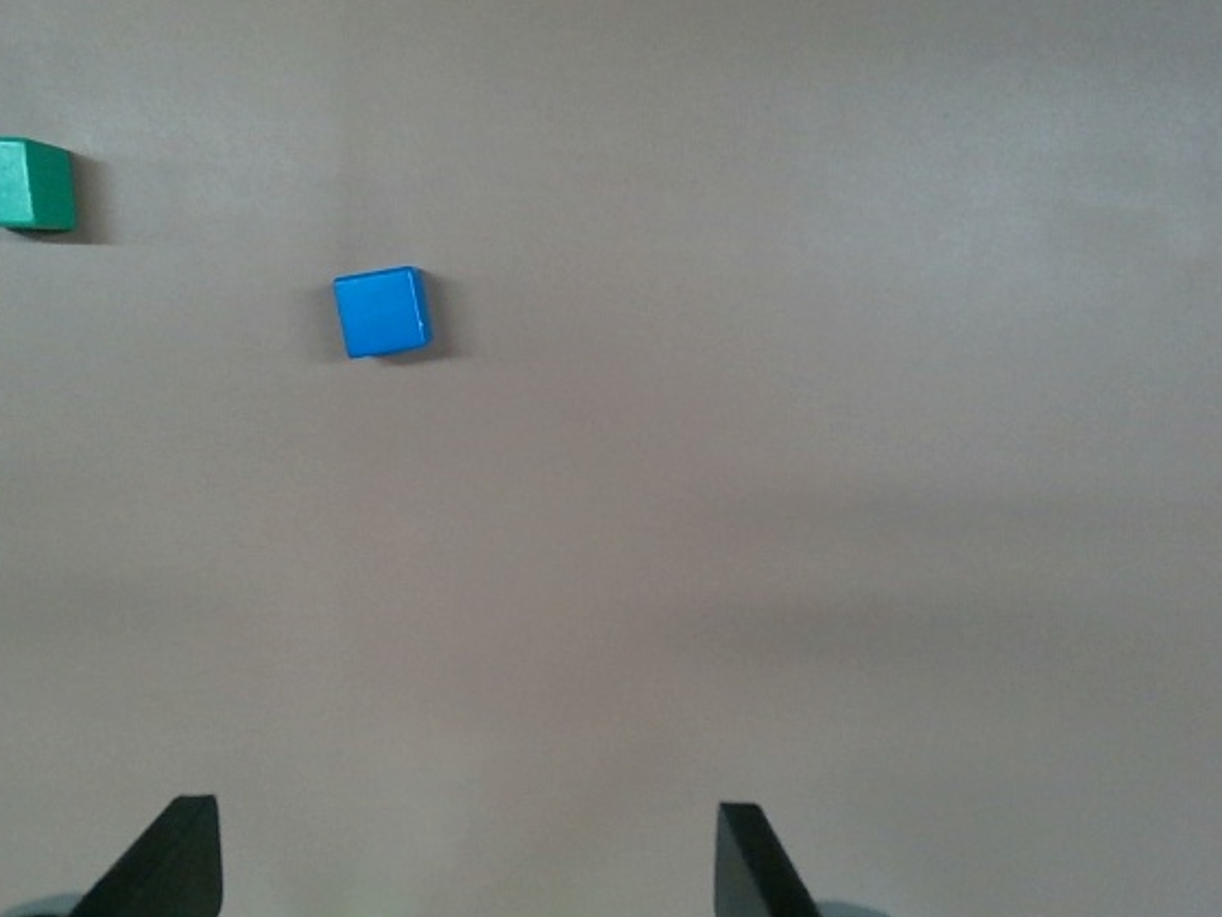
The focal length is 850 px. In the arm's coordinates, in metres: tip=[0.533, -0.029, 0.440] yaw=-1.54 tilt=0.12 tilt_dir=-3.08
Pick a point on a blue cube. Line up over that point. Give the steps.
Blue cube: at (385, 315)
Spot straight below the gripper: (509, 451)
Offset right in the image ≈ -0.074 m
Offset up in the image ≈ 0.092 m
Image right, in the arm's axes = (cos(yaw), sin(yaw)) = (cos(-1.54), sin(-1.54)) = (0.031, -1.000)
Image up, in the arm's axes = (-sin(yaw), cos(yaw)) = (1.000, 0.031)
Move = offset right × image right + offset up × image up = -0.074 × (0.031, -1.000) + 0.092 × (1.000, 0.031) = (0.090, 0.077) m
Goal = tip + move = (0.533, -0.029) + (0.090, 0.077) = (0.623, 0.048) m
Distance to move = √(0.090² + 0.077²) = 0.118 m
Lined up already (within 0.02 m)? 0.118 ≥ 0.02, so no
